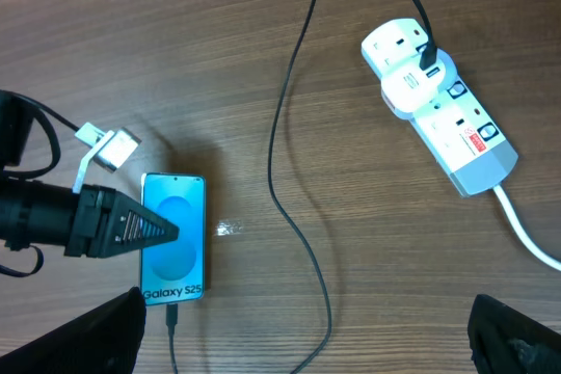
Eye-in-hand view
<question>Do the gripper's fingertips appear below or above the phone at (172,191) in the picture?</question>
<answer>below</answer>
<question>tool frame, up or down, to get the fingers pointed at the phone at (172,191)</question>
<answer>down</answer>
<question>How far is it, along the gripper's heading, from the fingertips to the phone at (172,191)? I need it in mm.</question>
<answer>270</answer>
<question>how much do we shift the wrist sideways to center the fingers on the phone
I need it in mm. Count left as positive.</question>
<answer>+153</answer>
